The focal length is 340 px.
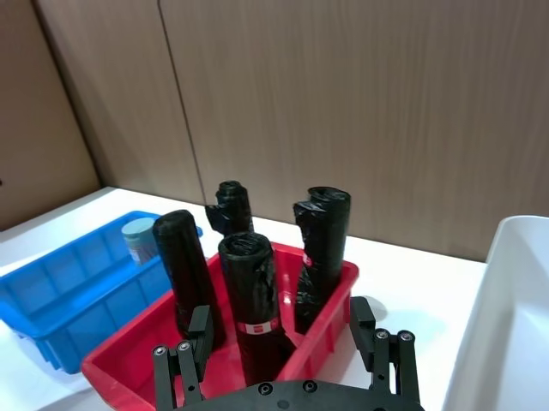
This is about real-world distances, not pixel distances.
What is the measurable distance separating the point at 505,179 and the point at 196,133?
1.703 ft

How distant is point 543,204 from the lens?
1.297 ft

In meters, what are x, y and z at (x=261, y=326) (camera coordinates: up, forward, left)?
(-0.100, 0.280, 0.010)

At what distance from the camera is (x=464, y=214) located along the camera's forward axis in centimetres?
45.1

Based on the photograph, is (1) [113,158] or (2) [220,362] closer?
(2) [220,362]

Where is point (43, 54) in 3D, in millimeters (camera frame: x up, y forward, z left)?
(357, 786, 540)

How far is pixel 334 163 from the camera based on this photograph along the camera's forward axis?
0.53 meters

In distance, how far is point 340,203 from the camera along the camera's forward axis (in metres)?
0.32

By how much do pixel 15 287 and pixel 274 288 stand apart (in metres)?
0.40

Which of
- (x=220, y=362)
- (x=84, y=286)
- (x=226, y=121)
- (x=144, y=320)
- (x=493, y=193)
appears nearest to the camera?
(x=144, y=320)

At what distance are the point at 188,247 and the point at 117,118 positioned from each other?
59.4cm

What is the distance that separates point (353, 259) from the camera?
513 mm

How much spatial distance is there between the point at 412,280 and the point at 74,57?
847 mm

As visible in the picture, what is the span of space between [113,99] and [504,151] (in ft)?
2.48

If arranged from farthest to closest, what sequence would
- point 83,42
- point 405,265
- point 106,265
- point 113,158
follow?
point 113,158 → point 83,42 → point 106,265 → point 405,265

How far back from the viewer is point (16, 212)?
2.590ft

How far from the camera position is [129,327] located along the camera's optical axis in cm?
33.2

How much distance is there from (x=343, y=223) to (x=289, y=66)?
0.28 m

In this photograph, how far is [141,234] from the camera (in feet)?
1.60

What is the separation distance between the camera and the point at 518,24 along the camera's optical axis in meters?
0.34

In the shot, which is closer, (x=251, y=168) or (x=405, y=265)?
(x=405, y=265)

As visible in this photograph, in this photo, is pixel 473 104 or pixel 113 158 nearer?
pixel 473 104

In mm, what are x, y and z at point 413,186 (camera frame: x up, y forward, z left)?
(28, 473, -198)
